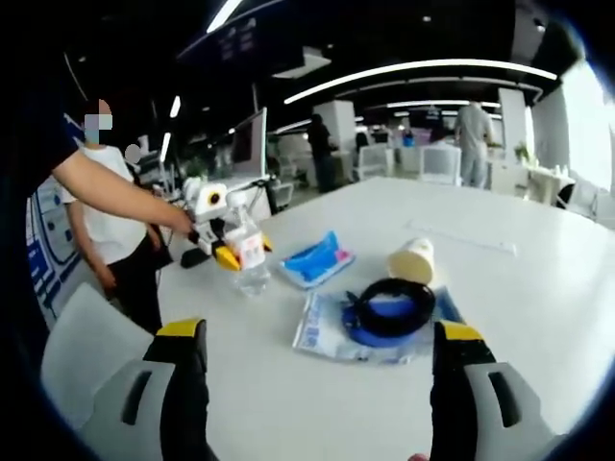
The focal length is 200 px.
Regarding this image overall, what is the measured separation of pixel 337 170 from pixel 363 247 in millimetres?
3290

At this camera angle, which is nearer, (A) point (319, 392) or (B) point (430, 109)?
(A) point (319, 392)

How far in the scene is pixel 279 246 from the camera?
0.494 meters

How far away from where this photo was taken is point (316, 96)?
4.574 m

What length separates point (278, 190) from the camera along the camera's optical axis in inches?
90.86

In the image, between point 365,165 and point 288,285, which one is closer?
point 288,285

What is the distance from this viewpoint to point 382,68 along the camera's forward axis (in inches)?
113.83

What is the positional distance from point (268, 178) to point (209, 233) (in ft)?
1.286

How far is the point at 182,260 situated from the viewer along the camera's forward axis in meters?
0.444

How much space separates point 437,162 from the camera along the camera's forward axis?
173.9cm

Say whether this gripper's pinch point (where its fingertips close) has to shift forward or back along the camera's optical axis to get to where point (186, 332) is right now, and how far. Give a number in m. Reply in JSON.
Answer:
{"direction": "back", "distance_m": 0.049}

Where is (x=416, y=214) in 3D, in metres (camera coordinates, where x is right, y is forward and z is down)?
(0.292, 0.551, -0.057)

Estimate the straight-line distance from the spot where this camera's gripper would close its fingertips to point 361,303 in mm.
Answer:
131

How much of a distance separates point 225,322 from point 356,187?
32.09 inches

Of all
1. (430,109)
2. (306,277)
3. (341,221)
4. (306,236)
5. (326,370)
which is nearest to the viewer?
(326,370)

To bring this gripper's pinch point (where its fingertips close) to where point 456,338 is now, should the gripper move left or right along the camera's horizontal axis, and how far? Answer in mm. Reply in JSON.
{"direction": "right", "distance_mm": 55}

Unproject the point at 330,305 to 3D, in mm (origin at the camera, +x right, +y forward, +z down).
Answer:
(17, 275, 102)

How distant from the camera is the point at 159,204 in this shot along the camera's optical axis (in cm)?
30.7

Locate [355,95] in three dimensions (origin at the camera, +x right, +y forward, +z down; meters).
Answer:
(1.019, 4.585, -3.801)

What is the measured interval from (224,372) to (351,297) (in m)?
0.195

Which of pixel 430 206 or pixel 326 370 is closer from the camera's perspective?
pixel 326 370

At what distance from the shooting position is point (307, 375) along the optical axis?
188 millimetres

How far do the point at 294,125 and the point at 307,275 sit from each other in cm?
526.0

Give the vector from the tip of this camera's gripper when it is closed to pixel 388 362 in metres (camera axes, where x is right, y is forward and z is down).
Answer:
(0.065, 0.051, 0.084)

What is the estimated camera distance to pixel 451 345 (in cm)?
6.7

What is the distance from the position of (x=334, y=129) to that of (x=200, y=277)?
16.320 feet

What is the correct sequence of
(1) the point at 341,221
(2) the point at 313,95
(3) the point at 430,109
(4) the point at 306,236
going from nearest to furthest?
(4) the point at 306,236
(1) the point at 341,221
(3) the point at 430,109
(2) the point at 313,95
